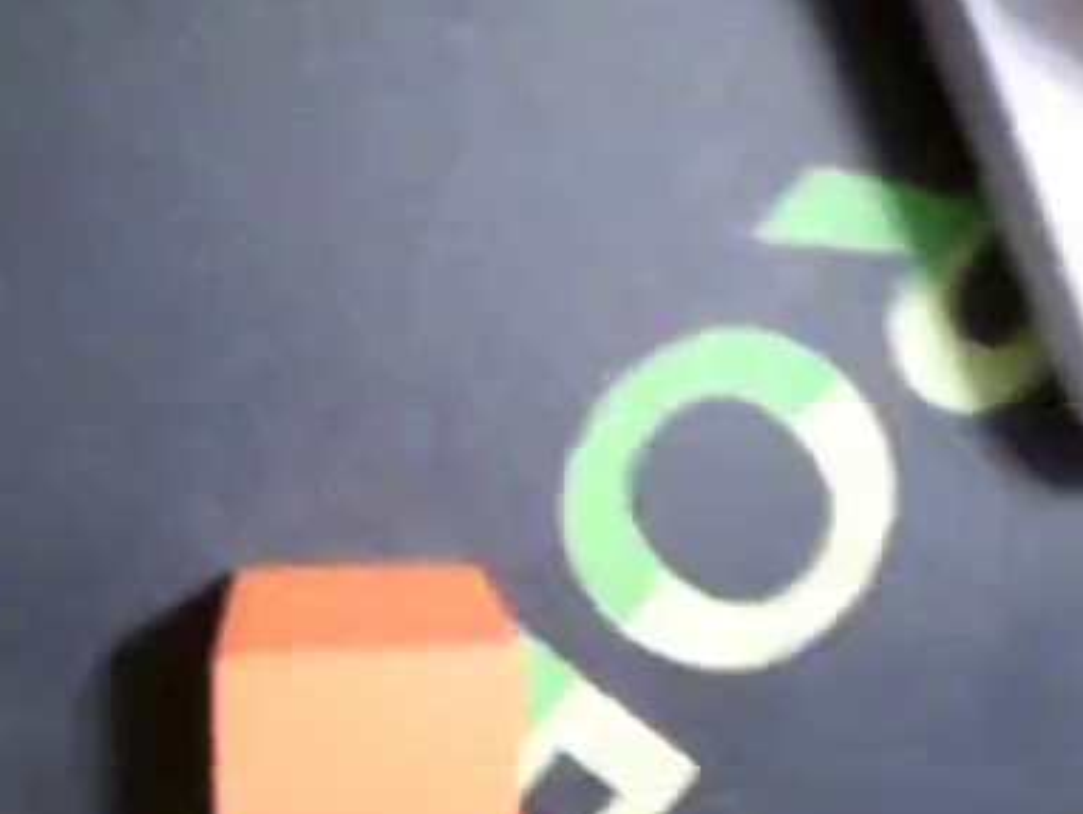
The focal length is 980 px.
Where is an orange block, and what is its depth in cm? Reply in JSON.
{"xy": [367, 679], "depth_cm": 8.9}
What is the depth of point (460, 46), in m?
0.10
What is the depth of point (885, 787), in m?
0.14
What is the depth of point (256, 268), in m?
0.10
